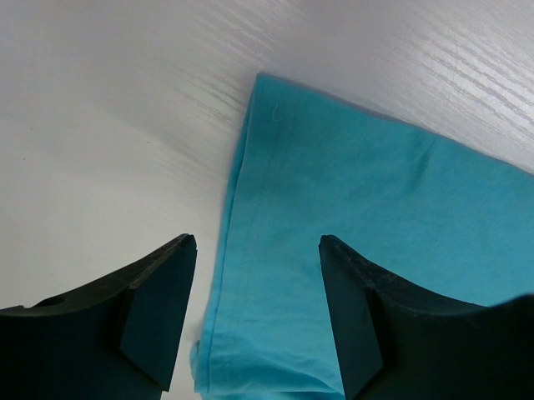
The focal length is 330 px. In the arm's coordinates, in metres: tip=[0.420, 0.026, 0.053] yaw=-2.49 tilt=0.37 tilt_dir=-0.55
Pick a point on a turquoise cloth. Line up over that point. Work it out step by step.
Turquoise cloth: pixel (440, 212)
Where the gripper would land: (268, 196)
Error right in the picture ≈ 0.093 m
Error up in the picture ≈ -0.002 m
Picture right, in the arm's axes = (cos(yaw), sin(yaw)) = (cos(-2.49), sin(-2.49)) = (-0.795, -0.606)
Picture up, in the arm's axes = (-sin(yaw), cos(yaw)) = (0.606, -0.795)
Move = error right × picture right + error up × picture up = 0.093 × (-0.795, -0.606) + (-0.002) × (0.606, -0.795) = (-0.075, -0.055) m
New position = tip + move = (0.420, 0.026) + (-0.075, -0.055) = (0.345, -0.029) m
Distance to move = √((-0.075)² + (-0.055)²) = 0.093 m
Lined up to begin with (within 0.02 m)? 0.093 ≥ 0.02, so no
